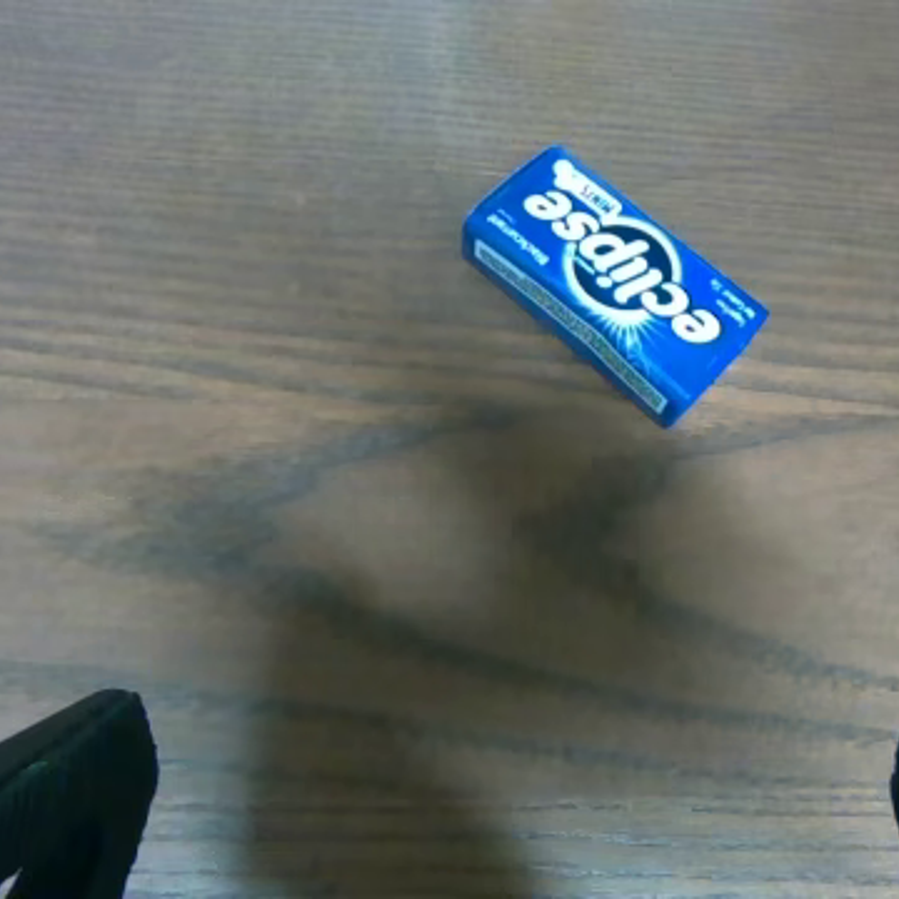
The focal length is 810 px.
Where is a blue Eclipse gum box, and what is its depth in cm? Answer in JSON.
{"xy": [603, 275], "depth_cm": 20.9}
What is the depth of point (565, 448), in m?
0.217
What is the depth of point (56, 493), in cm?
20.2
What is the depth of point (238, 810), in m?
0.180
